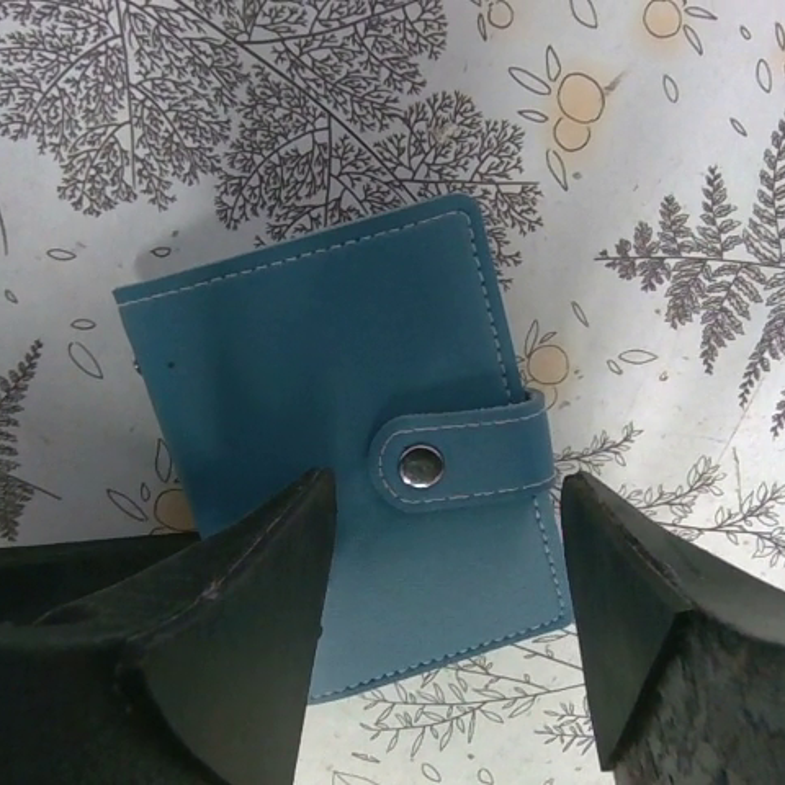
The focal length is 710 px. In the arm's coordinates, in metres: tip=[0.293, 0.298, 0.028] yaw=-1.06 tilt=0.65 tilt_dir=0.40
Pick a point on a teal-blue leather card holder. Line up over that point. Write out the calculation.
Teal-blue leather card holder: pixel (324, 352)
Going straight down, the gripper lands at: (445, 485)
Gap right in the picture ≈ -0.024 m
Gap up in the picture ≈ 0.028 m
Picture right, in the arm's axes = (cos(yaw), sin(yaw)) = (cos(-1.06), sin(-1.06)) = (0.489, -0.872)
Picture up, in the arm's axes = (-sin(yaw), cos(yaw)) = (0.872, 0.489)
Move = gap right · picture right + gap up · picture up = -0.024 · (0.489, -0.872) + 0.028 · (0.872, 0.489) = (0.013, 0.035) m
Goal = tip + move = (0.293, 0.298) + (0.013, 0.035) = (0.306, 0.333) m
Distance to move = √(0.013² + 0.035²) = 0.037 m
Lined up before the move (within 0.02 m)? 0.037 ≥ 0.02, so no
